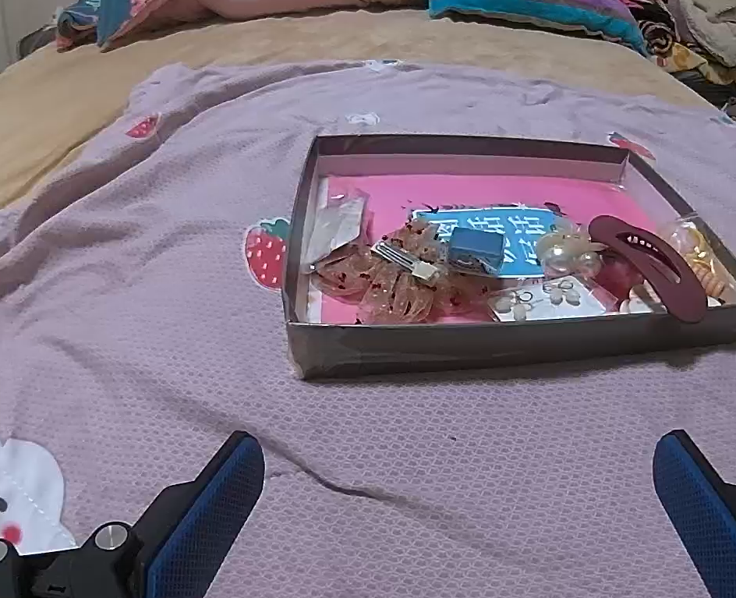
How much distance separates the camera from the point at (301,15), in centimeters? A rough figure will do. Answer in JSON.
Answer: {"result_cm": 112}
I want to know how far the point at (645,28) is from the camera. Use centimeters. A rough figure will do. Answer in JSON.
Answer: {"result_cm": 128}
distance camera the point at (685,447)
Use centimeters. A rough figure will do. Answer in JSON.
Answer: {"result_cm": 9}
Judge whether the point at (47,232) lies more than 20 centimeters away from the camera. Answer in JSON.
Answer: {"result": true}
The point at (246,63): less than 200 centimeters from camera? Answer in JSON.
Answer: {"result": true}
